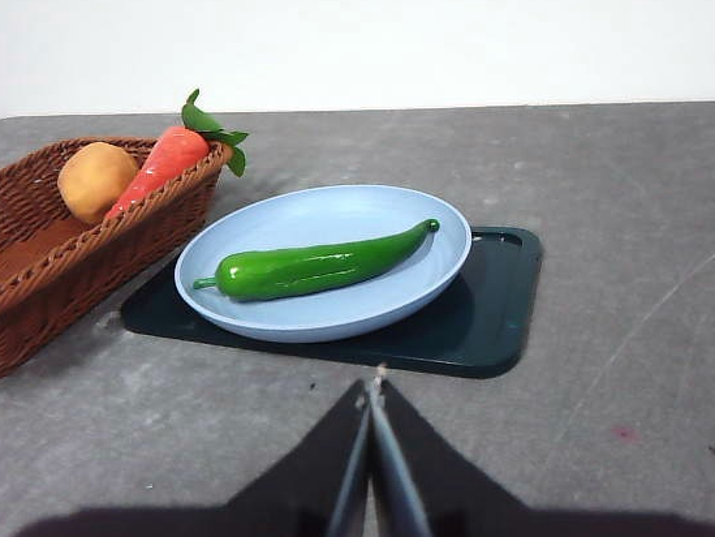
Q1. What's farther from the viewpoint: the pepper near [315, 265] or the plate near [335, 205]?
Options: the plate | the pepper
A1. the plate

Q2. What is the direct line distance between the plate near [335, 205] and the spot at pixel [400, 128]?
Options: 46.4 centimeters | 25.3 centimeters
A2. 25.3 centimeters

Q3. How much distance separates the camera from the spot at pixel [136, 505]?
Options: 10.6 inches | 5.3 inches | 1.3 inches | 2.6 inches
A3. 10.6 inches

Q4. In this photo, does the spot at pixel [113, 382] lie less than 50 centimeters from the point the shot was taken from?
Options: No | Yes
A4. Yes

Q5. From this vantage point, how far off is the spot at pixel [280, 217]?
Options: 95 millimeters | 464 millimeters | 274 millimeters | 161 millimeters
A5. 464 millimeters

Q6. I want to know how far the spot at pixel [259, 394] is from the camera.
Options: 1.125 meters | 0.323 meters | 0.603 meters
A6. 0.323 meters

